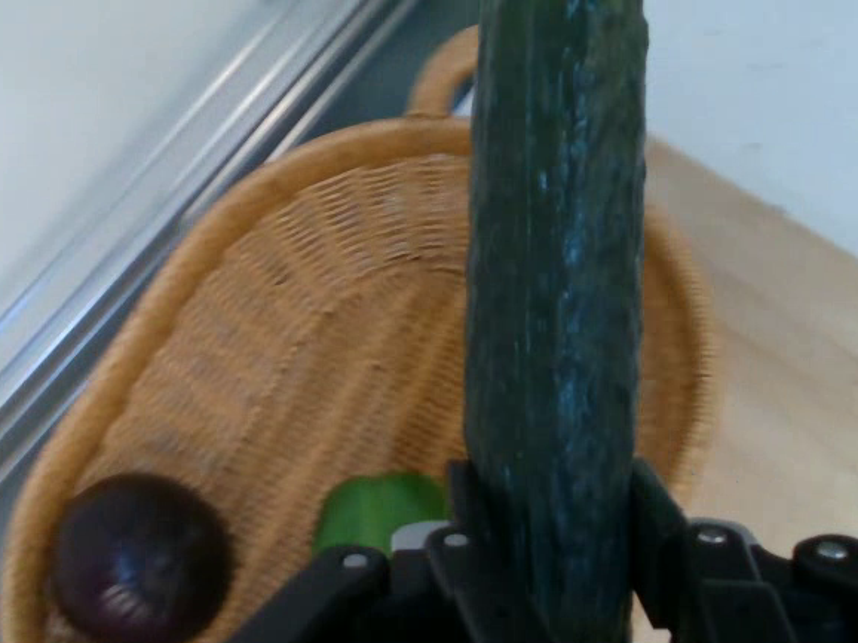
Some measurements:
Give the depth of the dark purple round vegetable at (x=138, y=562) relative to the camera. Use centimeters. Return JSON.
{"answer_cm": 38.4}
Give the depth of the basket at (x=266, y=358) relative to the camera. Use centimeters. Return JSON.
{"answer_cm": 49.0}
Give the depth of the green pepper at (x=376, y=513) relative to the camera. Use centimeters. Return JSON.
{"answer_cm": 38.2}
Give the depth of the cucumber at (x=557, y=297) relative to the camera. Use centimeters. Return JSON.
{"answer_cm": 15.7}
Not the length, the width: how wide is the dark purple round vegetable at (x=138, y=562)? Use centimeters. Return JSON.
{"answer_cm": 7.7}
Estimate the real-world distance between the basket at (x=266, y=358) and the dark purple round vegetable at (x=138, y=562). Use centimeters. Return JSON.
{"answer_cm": 14.2}
